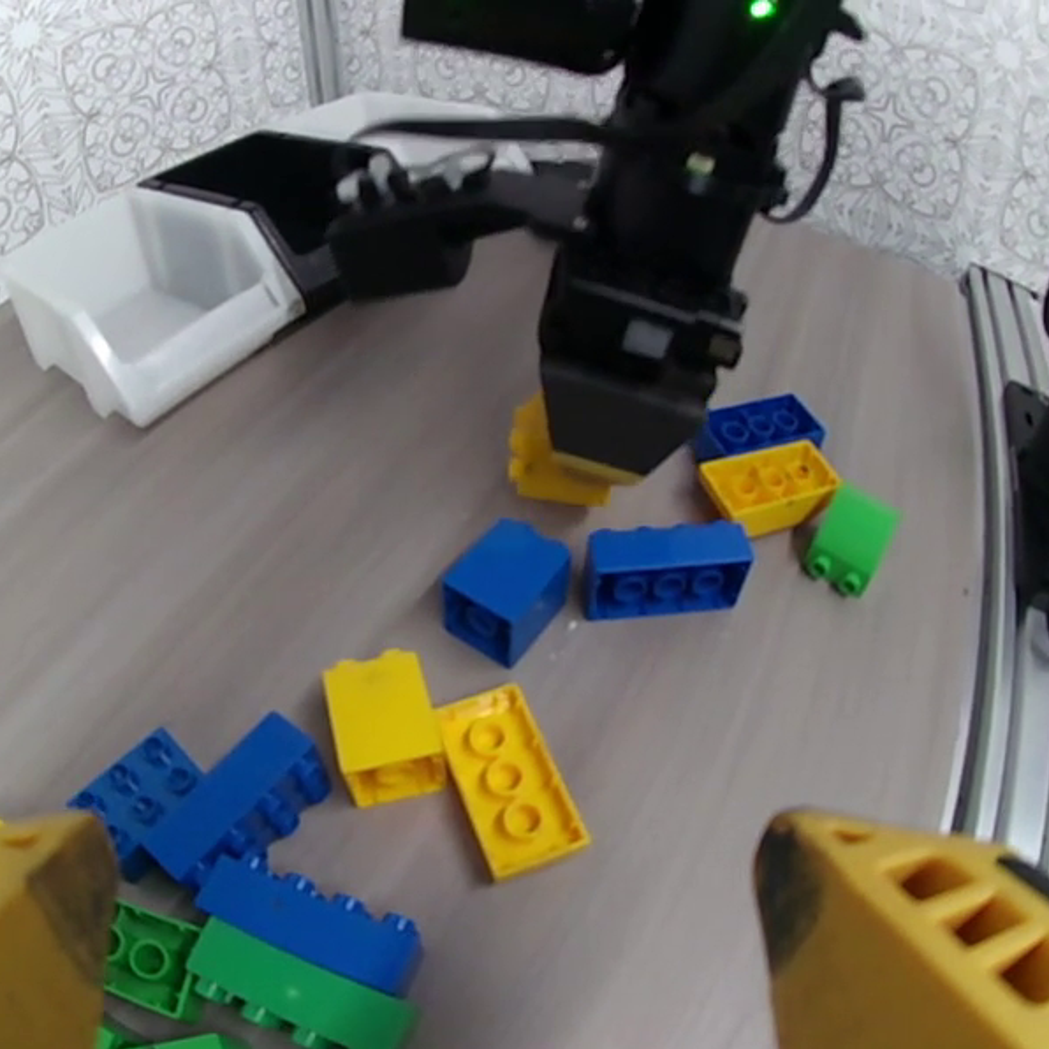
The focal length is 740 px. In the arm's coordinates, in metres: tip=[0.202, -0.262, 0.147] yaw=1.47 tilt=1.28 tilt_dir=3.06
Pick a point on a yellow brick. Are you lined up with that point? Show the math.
Yellow brick: pixel (382, 718)
Going straight down, the gripper lands at: (456, 996)
Offset right in the picture ≈ -0.020 m
Offset up in the picture ≈ 0.085 m
Picture right, in the arm's axes = (cos(yaw), sin(yaw)) = (cos(1.47), sin(1.47)) = (0.101, 0.995)
Picture up, in the arm's axes = (-sin(yaw), cos(yaw)) = (-0.995, 0.101)
Move = offset right * picture right + offset up * picture up = -0.020 * (0.101, 0.995) + 0.085 * (-0.995, 0.101) = (-0.087, -0.011) m
New position = tip + move = (0.202, -0.262) + (-0.087, -0.011) = (0.115, -0.273) m
Length of the move = sqrt((-0.087)^2 + (-0.011)^2) = 0.088 m
Lined up (within 0.02 m)? 0.088 >= 0.02, so no
